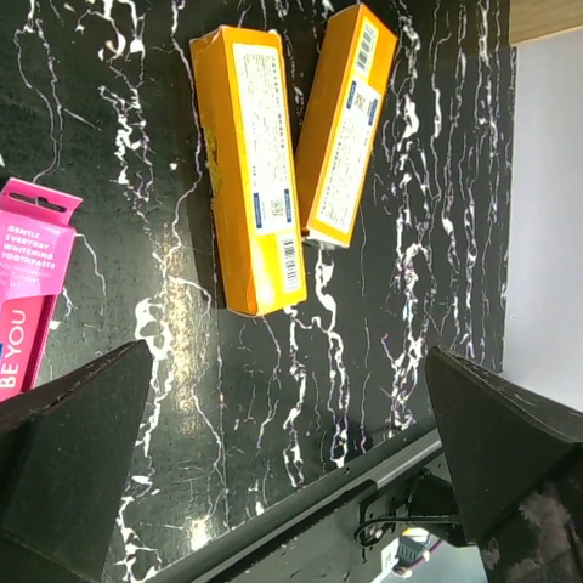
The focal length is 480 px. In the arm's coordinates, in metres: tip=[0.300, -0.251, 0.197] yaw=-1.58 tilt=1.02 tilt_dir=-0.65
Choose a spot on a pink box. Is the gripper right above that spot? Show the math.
Pink box: pixel (23, 255)
Where the gripper would land: (75, 301)
Error right in the image: about -0.035 m
Error up in the image: about 0.028 m
Image right, in the arm's axes = (cos(yaw), sin(yaw)) = (cos(-1.58), sin(-1.58)) = (-0.009, -1.000)
Image up, in the arm's axes = (-sin(yaw), cos(yaw)) = (1.000, -0.009)
Move = error right * image right + error up * image up = -0.035 * (-0.009, -1.000) + 0.028 * (1.000, -0.009) = (0.028, 0.035) m
Goal = tip + move = (0.300, -0.251) + (0.028, 0.035) = (0.328, -0.216) m
Length of the move = sqrt(0.028^2 + 0.035^2) = 0.045 m
Lined up (within 0.02 m)? 0.045 >= 0.02, so no
